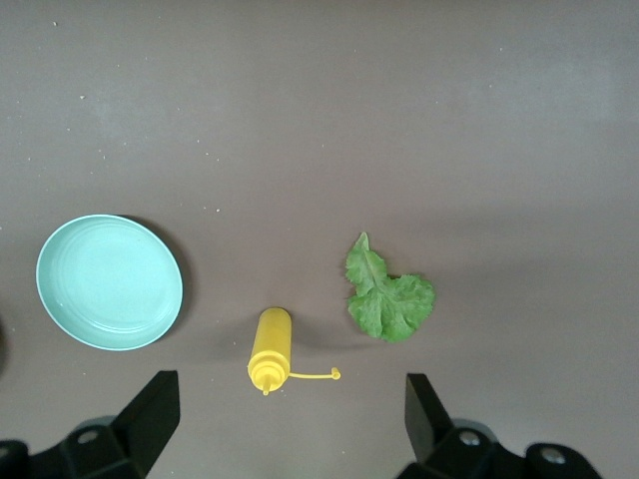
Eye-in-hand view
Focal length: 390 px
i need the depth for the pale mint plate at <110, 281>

roughly 0.551 m

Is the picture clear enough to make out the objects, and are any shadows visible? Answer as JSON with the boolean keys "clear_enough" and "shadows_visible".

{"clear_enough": true, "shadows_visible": true}

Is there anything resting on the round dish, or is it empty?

The round dish is empty, with nothing resting on it.

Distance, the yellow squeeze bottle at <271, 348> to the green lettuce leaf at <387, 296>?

roughly 0.190 m

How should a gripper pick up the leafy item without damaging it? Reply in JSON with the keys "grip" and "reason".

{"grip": "pinch it lightly near the stem end and lift slowly", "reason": "it is thin and could tear or bruise if squeezed hard"}

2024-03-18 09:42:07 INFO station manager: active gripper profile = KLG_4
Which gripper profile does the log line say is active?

The active gripper profile is KLG_4.

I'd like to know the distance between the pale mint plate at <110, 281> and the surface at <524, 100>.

roughly 0.625 m

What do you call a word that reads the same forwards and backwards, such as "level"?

A word that reads the same in both directions is called a palindrome.

